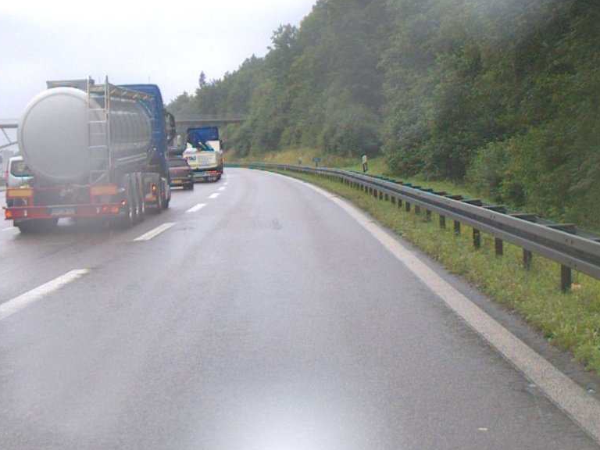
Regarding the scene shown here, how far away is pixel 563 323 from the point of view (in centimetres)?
1051

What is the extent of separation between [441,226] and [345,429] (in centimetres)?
1500

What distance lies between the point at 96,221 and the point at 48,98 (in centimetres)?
580

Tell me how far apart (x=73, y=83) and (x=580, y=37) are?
13431 mm

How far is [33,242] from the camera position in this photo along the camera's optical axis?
24.4 m

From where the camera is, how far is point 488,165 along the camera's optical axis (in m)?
45.3

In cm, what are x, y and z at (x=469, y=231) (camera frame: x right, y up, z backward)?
(259, -9, -1952)

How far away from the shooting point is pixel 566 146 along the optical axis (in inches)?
1346

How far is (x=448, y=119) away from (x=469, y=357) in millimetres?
49423

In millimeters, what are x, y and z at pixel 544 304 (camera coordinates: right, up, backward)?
(2134, -658, -11160)

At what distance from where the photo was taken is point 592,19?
29517mm

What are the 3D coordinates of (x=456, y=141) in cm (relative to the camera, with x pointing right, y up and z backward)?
(713, 363, -5755)

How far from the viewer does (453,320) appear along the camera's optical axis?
11.7 m

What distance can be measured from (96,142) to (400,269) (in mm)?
11596

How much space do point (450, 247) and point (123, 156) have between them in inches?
492

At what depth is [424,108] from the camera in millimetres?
63107

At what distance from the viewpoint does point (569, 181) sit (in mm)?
35001

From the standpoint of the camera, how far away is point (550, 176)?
33.0m
